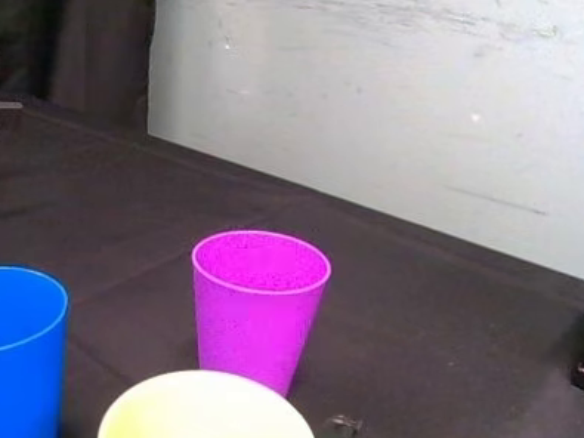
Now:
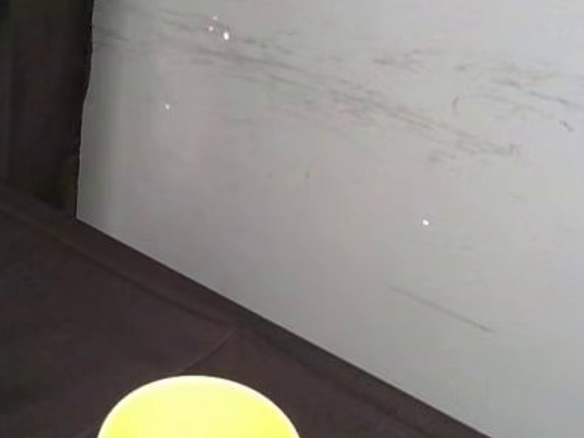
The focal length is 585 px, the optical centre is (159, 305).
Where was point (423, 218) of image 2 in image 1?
[473, 113]
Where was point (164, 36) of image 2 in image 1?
out of view
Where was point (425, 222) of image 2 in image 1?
[474, 117]
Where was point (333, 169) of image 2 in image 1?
[384, 80]
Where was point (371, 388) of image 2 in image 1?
[419, 232]
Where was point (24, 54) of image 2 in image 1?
[96, 7]
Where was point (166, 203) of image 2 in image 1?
[229, 138]
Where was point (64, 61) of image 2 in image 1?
[132, 9]
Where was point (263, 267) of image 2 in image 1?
[323, 185]
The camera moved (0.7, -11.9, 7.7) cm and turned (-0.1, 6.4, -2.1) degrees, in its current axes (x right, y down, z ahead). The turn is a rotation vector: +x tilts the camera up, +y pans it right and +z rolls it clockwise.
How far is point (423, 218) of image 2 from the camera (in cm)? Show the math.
In image 1: (473, 113)
Lens distortion: small
With the camera's turn undone = (473, 113) rotated by (0.1, -6.4, 2.1) degrees = (400, 132)
Parallax in y = 132 − 218 = -86 px
Pixels from centre = 132 − 305 = -173 px
Depth = (focal length × move down − pixels from centre × move ahead) ÷ parallax = (585 × (-11.9) − (-173) × 7.7) ÷ (-86) = (-6961.5 − (-1332.1)) ÷ (-86) = -5629.4 ÷ (-86) = 65.5 cm
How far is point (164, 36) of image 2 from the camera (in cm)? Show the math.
In image 1: out of view, so can't triangulate
Estimated depth ≈ 80.8 cm
